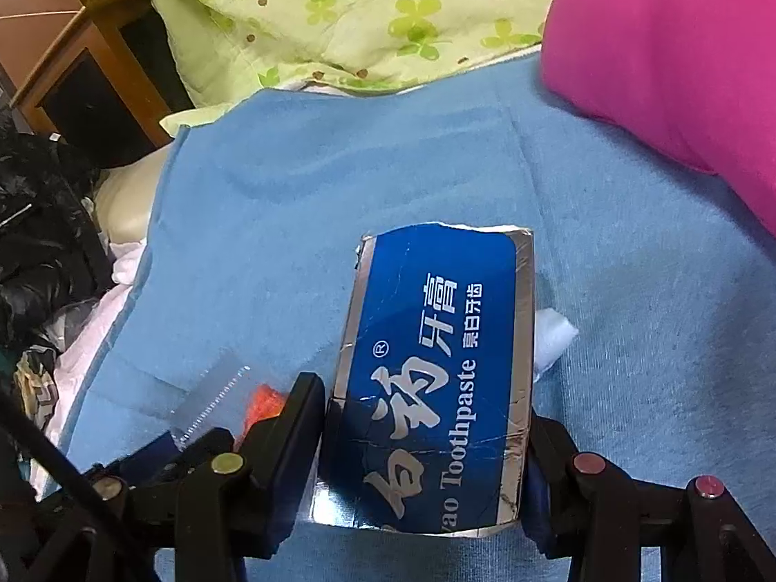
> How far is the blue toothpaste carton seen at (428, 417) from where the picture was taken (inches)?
3.9 inches
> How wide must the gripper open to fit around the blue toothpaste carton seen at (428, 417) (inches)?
2.0 inches
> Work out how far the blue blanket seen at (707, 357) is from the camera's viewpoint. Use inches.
6.7 inches
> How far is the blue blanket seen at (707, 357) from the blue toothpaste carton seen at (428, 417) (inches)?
6.4 inches
